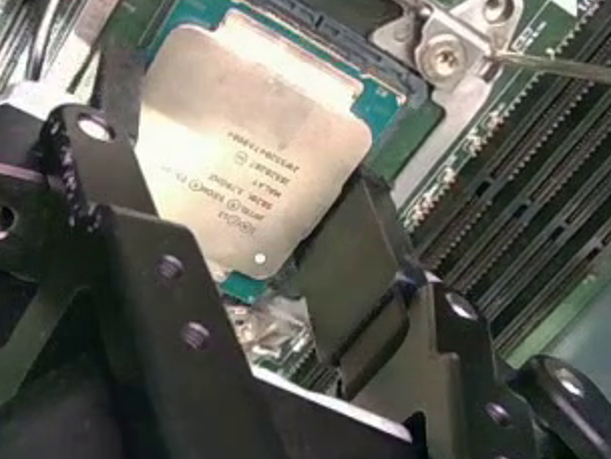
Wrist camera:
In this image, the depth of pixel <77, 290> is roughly 9 centimeters.
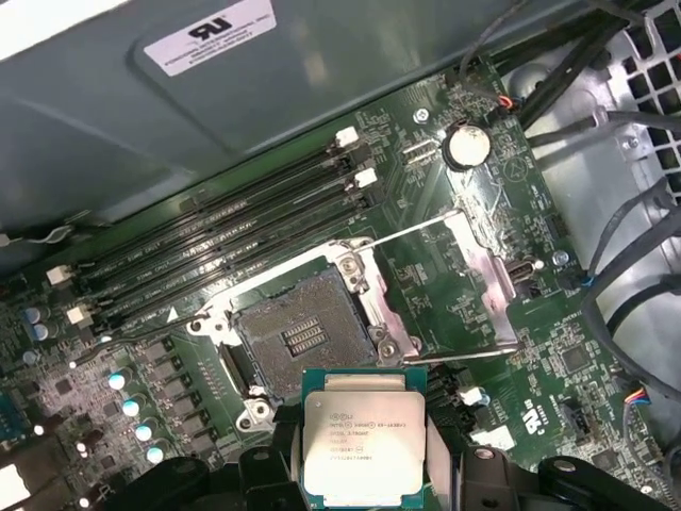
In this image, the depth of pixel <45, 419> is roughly 21 centimeters.
